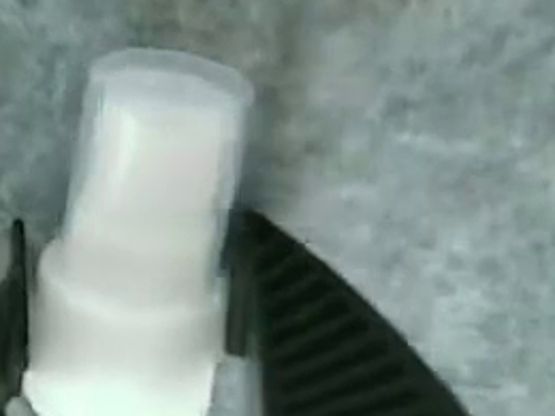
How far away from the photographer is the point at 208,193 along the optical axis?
10.4 cm

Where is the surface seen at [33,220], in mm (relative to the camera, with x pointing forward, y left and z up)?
(116, 30, -2)

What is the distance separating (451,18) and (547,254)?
3.5 cm

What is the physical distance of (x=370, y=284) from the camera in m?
0.126

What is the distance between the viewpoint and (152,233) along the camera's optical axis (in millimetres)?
104

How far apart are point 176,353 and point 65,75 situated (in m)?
0.034

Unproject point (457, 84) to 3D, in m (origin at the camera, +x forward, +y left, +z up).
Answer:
(0.113, -0.020, 0.014)

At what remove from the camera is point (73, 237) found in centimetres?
10.7

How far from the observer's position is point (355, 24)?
4.22 inches

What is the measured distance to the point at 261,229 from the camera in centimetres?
12.0

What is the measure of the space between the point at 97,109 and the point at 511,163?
0.164 feet

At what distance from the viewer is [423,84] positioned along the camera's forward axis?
0.112 meters

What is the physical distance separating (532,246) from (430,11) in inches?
1.37

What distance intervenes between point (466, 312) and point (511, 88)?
3.1 centimetres

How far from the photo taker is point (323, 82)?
4.35 inches

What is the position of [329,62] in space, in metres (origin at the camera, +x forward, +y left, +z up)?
(0.109, -0.006, 0.016)

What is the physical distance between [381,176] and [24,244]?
0.145ft

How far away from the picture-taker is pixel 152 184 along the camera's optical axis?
10.1 cm
